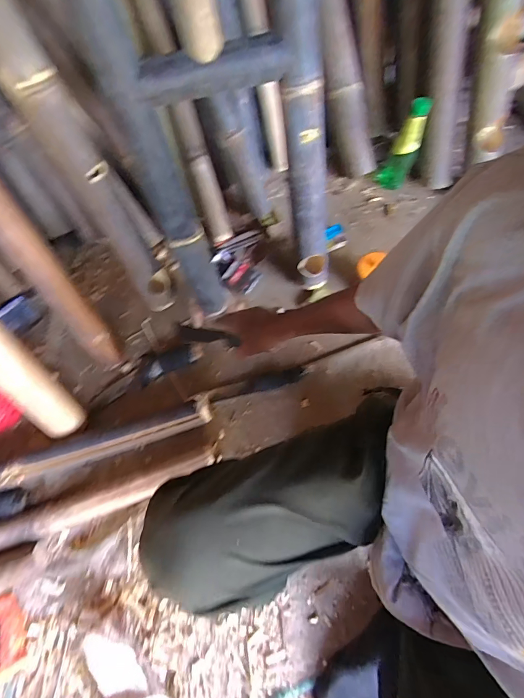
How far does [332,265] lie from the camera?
2.943 feet

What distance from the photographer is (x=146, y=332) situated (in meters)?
0.839

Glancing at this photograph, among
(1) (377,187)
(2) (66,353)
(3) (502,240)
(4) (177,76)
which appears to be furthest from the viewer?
(1) (377,187)

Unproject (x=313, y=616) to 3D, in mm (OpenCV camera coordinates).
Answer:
(89, 461, 652)

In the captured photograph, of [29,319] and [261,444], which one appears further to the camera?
[29,319]

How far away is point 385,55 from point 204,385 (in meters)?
0.924

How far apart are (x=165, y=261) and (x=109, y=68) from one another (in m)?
0.459

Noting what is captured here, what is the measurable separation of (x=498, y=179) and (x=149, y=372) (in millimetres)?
716

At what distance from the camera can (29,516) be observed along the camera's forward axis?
694 mm

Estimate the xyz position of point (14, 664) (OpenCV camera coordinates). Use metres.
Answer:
(-0.417, 0.532, 0.638)

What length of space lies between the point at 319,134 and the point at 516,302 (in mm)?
509

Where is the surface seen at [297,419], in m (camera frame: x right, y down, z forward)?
(0.073, 0.144, 0.777)

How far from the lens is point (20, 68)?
18.98 inches

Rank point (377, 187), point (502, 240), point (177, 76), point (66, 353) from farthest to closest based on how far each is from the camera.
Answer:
point (377, 187) → point (66, 353) → point (177, 76) → point (502, 240)

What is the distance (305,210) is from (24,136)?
0.567 meters

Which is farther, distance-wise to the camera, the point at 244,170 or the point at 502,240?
the point at 244,170

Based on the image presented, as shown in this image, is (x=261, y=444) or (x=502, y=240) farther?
(x=261, y=444)

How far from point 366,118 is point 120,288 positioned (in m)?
0.702

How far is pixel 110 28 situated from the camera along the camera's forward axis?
0.462m

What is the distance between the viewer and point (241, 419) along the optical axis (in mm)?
774

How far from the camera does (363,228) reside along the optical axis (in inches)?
36.42

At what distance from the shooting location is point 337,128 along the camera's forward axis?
0.891m

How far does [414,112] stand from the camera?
0.774 m
